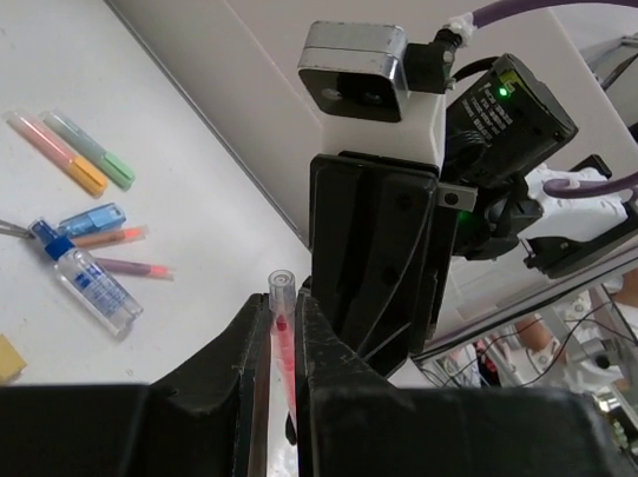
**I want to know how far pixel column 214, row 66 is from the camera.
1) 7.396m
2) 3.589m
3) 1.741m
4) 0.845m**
4

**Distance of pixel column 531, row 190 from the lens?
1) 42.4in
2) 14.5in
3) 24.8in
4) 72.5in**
2

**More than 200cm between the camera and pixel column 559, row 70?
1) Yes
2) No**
2

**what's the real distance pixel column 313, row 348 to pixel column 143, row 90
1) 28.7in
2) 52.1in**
1

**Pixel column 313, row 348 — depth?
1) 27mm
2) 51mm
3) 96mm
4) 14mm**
3

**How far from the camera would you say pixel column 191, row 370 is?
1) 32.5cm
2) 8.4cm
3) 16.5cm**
2

